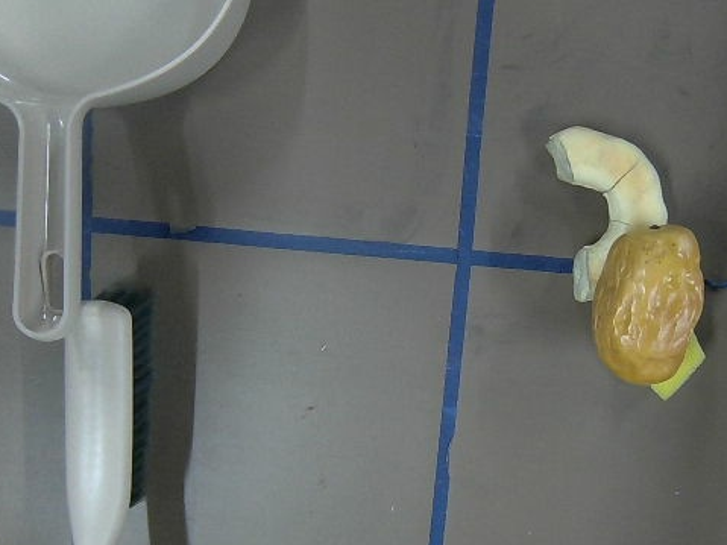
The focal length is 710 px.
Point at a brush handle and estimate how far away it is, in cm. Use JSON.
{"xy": [97, 348], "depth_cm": 40.0}
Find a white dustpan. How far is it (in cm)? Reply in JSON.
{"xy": [58, 44], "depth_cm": 42.5}
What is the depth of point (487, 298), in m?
0.46
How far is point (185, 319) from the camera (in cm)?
45.6
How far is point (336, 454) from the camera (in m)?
0.47
